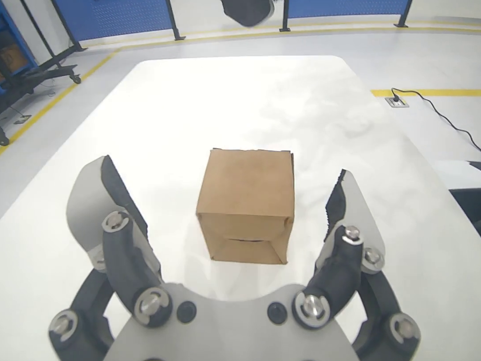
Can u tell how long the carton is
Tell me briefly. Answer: About 11.1 centimeters, I think.
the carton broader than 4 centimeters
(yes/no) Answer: Yes.
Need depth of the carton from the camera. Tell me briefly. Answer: Estimated at 16.9 centimeters.
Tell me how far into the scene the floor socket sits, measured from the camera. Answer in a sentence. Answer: The floor socket sits about 143.9 centimeters away.
